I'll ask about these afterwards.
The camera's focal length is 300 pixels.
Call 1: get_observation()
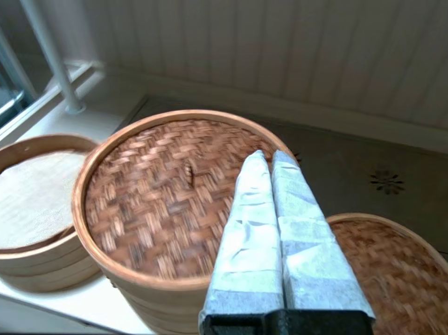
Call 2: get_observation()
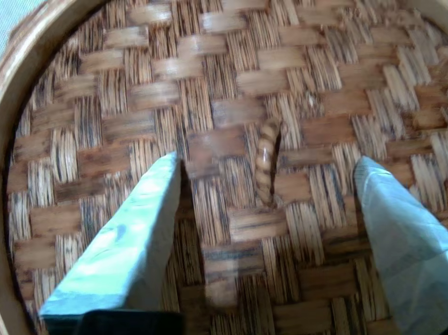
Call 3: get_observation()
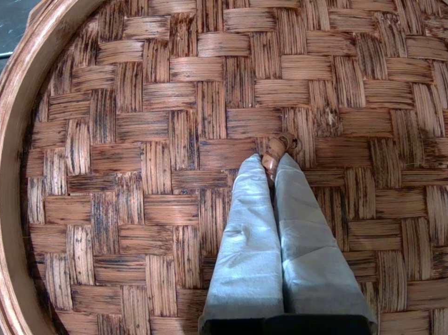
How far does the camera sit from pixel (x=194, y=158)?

15.0 centimeters

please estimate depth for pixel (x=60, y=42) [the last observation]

15.7 centimeters

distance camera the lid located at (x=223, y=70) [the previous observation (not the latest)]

14.1 centimeters

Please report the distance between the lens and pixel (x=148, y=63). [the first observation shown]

84.4 centimeters

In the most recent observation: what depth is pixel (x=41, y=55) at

15.4 centimeters

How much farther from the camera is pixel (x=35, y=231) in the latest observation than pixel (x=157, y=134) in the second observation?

2.0 centimeters

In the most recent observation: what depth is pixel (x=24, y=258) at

15.3 centimeters

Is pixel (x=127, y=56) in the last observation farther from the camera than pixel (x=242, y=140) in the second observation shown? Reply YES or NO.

YES

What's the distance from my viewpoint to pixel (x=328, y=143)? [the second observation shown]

13.2 centimeters

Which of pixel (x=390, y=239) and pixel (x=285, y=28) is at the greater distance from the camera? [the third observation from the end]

pixel (x=285, y=28)

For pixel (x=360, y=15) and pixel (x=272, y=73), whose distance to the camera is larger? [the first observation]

pixel (x=272, y=73)

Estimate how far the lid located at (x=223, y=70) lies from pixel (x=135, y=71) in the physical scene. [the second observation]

4.1 centimeters

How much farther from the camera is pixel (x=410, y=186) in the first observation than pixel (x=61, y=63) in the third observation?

50.2 centimeters

